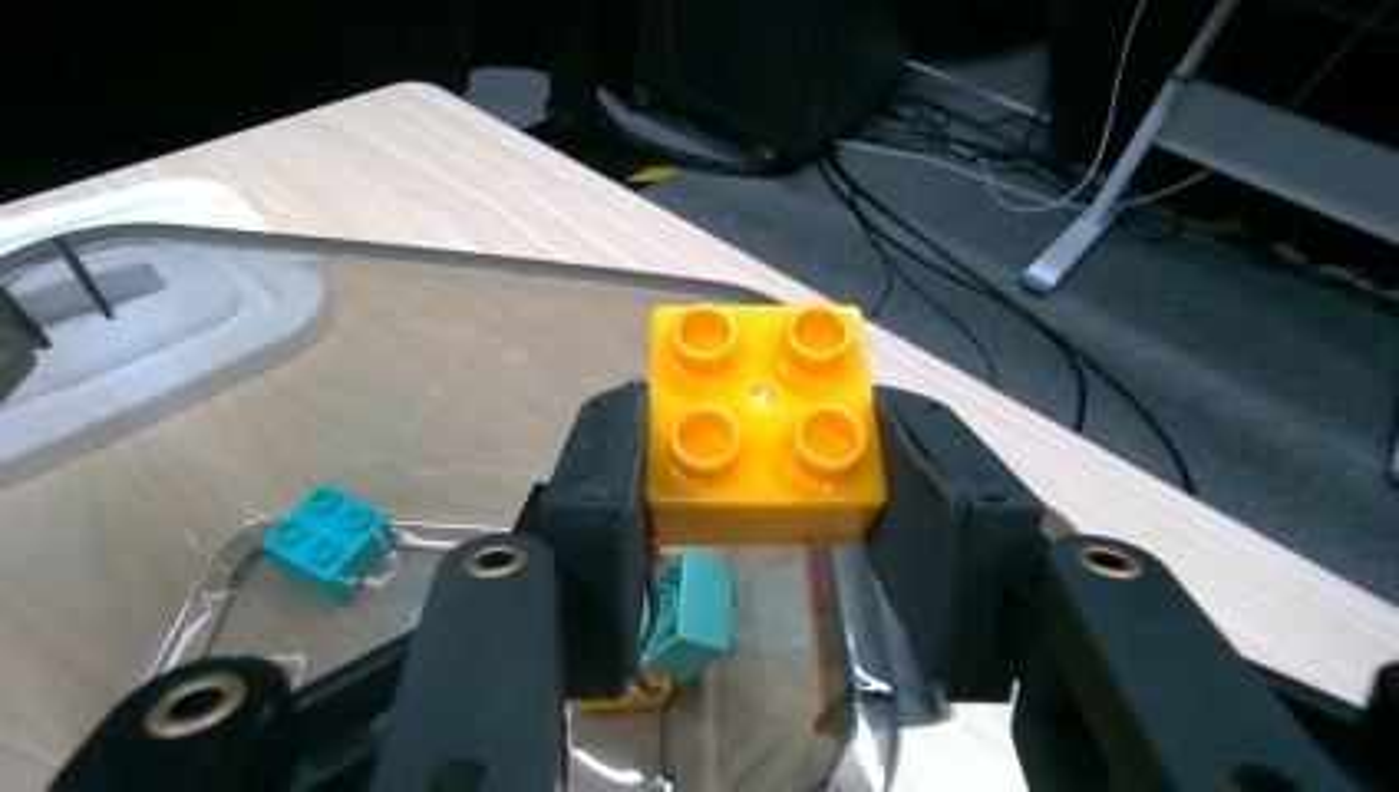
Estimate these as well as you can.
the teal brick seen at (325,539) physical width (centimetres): 3.6
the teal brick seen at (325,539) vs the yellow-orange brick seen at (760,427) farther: teal brick
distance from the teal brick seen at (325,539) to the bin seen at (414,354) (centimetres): 8.1
